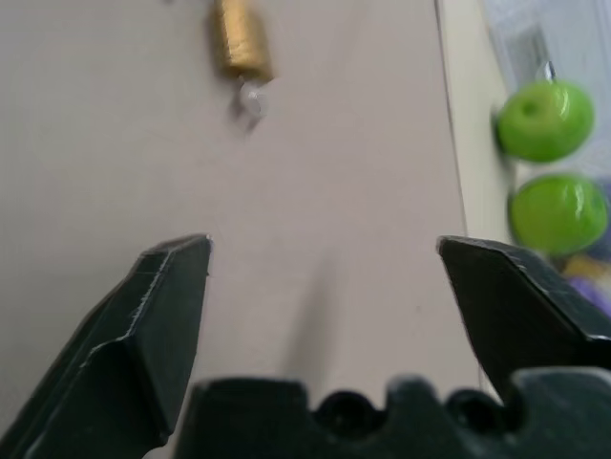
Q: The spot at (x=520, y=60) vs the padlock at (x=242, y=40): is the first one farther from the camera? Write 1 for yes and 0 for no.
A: 1
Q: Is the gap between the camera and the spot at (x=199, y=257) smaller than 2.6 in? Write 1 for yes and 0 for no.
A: 0
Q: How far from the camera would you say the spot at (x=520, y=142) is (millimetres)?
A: Roughly 315 mm from the viewpoint.
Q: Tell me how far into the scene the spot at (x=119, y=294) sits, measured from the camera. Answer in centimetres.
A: I'd say 6 cm.
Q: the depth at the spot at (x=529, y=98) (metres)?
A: I'd estimate 0.31 m.
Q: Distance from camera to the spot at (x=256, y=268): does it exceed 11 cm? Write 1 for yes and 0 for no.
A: 1
